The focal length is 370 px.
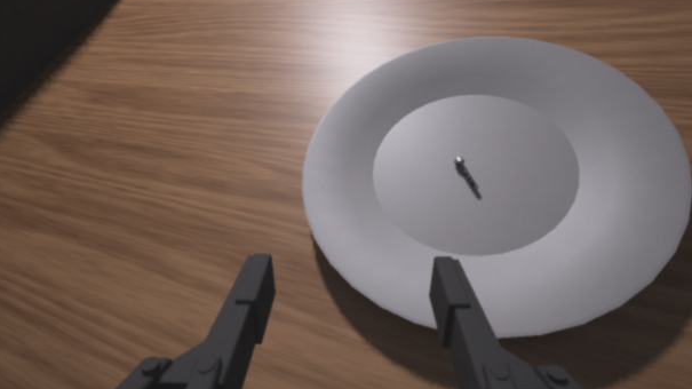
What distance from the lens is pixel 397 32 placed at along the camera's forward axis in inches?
15.86

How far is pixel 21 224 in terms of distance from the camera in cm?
38.5

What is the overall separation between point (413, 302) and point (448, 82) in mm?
205

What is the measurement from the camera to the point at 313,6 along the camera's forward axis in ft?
1.545

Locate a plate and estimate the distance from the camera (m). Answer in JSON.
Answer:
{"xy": [534, 166], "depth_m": 0.275}

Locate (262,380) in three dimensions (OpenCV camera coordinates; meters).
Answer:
(-0.056, 0.124, 0.245)

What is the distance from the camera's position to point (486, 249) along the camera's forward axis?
0.251m

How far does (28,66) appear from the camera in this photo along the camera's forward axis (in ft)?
1.770

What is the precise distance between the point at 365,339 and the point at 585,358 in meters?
0.128

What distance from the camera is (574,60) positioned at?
0.299m

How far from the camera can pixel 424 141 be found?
312 mm

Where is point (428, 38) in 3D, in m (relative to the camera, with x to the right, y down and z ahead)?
(0.087, -0.164, 0.386)

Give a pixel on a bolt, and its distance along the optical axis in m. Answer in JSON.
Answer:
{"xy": [466, 172], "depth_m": 0.280}

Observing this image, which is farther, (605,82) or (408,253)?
(605,82)

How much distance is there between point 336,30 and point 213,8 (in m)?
0.222

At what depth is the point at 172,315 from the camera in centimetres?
28.7

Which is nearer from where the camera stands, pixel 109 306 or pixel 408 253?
pixel 408 253

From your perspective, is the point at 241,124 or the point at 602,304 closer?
the point at 602,304

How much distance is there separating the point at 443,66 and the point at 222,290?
0.898 feet
